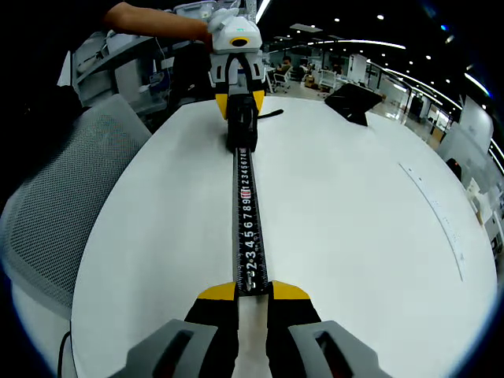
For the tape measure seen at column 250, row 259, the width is 0.026 m.
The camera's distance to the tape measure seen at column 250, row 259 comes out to 0.132 m.
